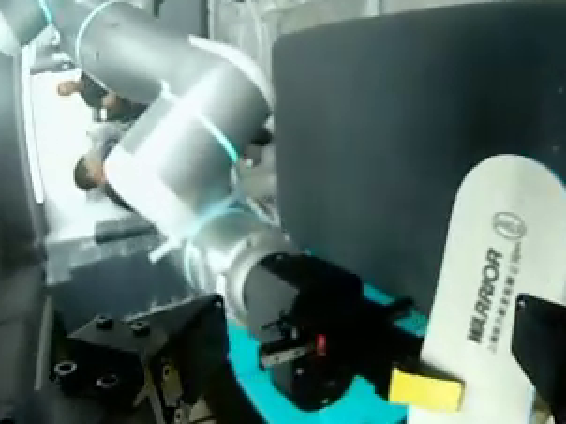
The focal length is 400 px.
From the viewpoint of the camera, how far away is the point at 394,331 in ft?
0.83

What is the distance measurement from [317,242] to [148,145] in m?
0.38

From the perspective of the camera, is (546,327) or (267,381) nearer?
(546,327)

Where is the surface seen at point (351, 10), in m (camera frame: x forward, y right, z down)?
(1.510, 0.265, -0.853)

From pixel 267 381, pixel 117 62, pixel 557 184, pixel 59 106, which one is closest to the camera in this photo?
pixel 557 184

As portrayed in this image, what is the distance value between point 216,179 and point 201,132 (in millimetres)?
47

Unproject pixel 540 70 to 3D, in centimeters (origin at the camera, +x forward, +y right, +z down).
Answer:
(24.1, 19.4, -10.6)

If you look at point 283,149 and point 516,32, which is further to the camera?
point 283,149

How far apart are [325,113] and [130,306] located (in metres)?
1.70

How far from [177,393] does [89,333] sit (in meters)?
0.02

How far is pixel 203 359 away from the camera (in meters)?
0.10

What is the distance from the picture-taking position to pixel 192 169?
0.34 m

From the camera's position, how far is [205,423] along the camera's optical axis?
3583 millimetres

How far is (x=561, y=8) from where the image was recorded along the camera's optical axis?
8.22 inches

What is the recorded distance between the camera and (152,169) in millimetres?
324

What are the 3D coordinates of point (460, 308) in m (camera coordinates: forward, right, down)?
(0.183, 0.087, 0.051)

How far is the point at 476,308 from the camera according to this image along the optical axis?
0.17 metres

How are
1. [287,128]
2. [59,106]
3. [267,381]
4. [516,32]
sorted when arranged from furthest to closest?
1. [59,106]
2. [267,381]
3. [287,128]
4. [516,32]

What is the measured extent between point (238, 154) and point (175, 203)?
76mm

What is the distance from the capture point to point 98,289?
5.836 ft

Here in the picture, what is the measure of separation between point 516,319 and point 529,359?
0.042ft

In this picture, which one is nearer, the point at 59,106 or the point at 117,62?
the point at 117,62

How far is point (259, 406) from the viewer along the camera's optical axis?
0.69 metres
